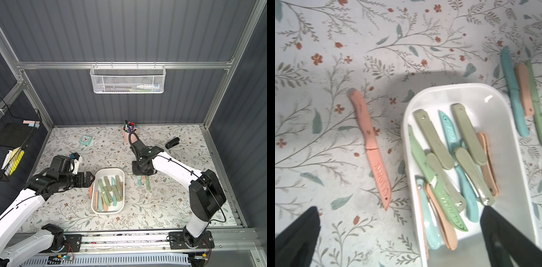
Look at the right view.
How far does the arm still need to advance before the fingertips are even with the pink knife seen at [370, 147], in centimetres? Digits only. 13.6
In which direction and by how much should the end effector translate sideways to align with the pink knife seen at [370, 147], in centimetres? 4.2 left
